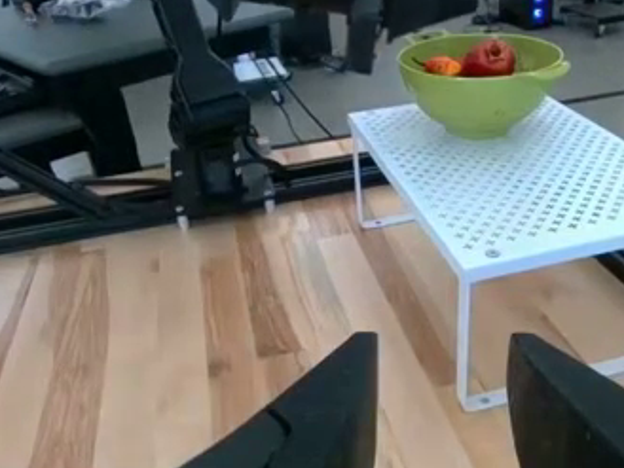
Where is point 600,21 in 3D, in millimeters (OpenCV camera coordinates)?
(2257, -1667, 4589)

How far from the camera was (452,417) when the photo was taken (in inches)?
17.99

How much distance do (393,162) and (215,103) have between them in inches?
10.39

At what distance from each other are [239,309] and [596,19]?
4.89 m

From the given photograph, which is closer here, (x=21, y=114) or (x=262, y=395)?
(x=262, y=395)

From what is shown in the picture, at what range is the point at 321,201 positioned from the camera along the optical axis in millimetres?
790

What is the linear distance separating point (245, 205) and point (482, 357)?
38.1 centimetres

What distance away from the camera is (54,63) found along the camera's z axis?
952mm

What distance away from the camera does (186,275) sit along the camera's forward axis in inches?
26.60

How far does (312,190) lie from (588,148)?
1.216 feet

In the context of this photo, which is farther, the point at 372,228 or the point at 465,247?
the point at 372,228

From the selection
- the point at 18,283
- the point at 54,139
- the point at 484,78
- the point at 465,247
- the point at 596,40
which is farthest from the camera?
the point at 596,40

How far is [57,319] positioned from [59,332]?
0.077 ft

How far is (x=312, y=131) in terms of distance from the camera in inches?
124.03

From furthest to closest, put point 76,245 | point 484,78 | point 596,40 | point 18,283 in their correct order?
point 596,40 → point 76,245 → point 18,283 → point 484,78

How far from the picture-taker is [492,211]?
45.2 cm

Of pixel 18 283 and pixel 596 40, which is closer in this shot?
pixel 18 283

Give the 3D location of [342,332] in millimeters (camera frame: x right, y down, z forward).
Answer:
(29, 90, 562)

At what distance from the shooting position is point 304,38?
13.585 ft

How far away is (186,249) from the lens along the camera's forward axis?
0.72 meters

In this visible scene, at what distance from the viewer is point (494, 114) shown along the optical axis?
525 mm

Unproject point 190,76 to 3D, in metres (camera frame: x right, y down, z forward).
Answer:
(-0.132, -0.175, 0.709)

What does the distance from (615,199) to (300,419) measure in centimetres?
44.4
